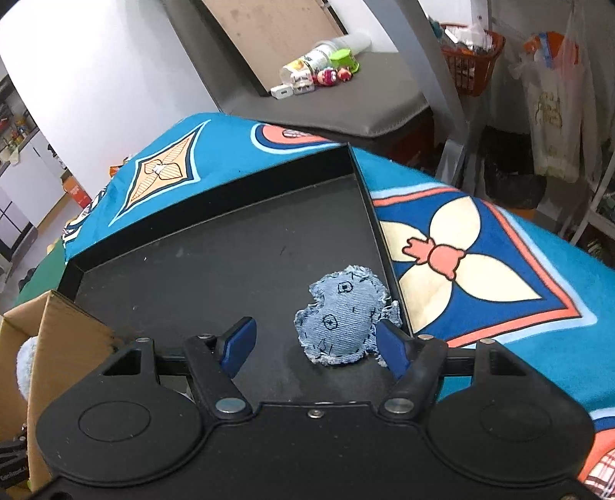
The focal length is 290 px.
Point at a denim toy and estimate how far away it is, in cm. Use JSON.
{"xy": [342, 319], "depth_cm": 16.1}
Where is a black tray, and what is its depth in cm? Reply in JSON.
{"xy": [215, 246], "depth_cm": 25.1}
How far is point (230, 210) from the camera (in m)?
0.27
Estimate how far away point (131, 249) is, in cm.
29.3
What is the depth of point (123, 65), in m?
0.91
